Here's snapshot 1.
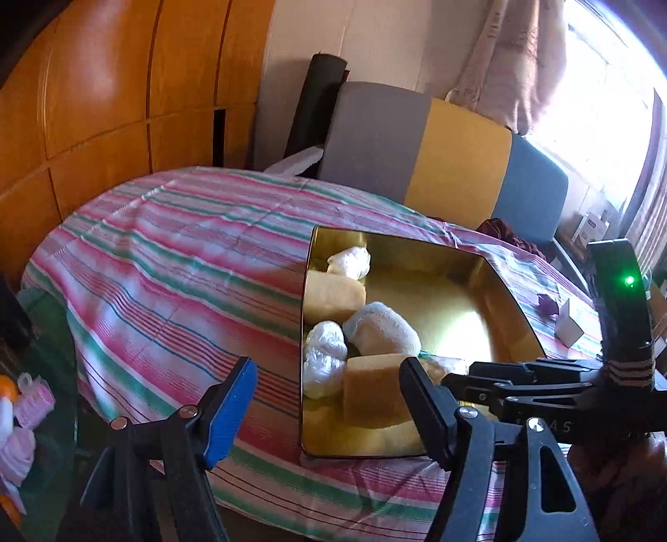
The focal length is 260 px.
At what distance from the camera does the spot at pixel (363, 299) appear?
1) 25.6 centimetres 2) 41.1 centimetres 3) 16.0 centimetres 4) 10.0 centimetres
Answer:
1
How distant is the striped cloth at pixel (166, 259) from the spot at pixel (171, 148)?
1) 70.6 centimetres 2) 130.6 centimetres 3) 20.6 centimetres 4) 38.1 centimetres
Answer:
1
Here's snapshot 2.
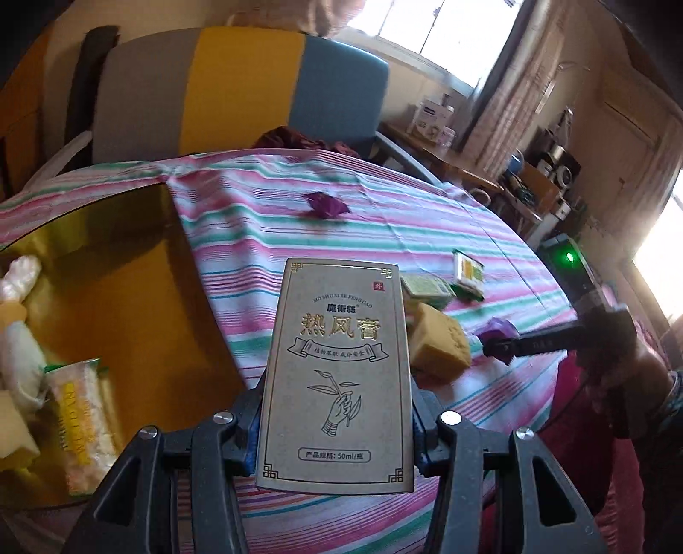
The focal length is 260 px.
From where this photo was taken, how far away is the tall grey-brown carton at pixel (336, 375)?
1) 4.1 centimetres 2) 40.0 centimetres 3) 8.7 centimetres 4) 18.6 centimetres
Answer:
3
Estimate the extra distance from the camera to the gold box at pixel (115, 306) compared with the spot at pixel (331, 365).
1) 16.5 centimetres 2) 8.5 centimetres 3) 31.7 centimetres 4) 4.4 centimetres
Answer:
2
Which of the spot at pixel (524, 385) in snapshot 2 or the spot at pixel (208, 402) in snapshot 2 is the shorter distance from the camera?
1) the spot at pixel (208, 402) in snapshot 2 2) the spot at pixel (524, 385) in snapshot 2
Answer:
1
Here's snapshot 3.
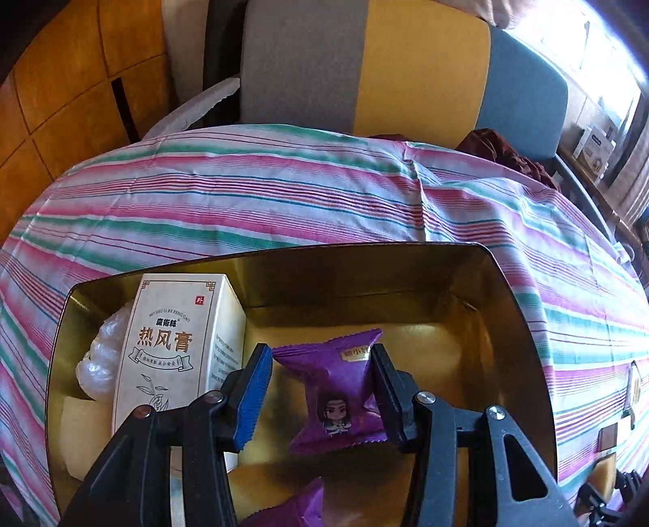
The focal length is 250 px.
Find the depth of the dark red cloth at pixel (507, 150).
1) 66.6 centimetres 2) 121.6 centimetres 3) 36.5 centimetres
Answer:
3
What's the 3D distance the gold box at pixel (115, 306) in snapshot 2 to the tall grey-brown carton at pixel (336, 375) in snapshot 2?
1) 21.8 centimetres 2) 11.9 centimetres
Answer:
1
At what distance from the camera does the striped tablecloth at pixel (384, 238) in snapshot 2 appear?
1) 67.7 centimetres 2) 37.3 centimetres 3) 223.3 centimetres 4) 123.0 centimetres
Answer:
2
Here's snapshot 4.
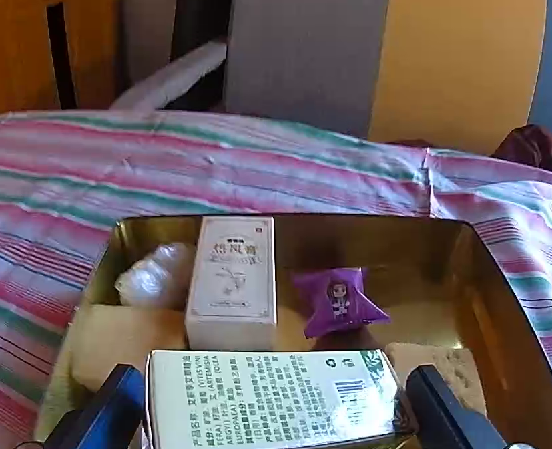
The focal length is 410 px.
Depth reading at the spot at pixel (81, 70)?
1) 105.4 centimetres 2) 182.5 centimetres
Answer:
1
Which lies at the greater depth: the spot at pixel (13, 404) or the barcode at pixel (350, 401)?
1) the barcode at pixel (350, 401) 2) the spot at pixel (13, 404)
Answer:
2
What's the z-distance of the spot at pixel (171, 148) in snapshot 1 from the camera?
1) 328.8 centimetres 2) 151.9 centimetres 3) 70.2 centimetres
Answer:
3
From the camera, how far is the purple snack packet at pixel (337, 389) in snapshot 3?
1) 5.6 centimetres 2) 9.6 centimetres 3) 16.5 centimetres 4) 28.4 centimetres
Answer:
2
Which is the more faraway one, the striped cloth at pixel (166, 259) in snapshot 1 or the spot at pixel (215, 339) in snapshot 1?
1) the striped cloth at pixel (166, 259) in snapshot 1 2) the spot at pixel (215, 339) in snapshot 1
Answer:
1
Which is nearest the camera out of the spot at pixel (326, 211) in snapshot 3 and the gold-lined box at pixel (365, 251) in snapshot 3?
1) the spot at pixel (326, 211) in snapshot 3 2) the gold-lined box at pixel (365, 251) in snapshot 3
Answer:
2
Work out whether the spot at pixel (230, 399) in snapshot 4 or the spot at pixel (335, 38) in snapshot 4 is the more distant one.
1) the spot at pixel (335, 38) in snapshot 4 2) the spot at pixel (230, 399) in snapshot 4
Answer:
1
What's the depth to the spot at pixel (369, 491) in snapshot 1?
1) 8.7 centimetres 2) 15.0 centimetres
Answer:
2
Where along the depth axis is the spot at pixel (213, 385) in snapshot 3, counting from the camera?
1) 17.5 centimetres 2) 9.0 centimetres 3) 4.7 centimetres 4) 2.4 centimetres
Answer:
2
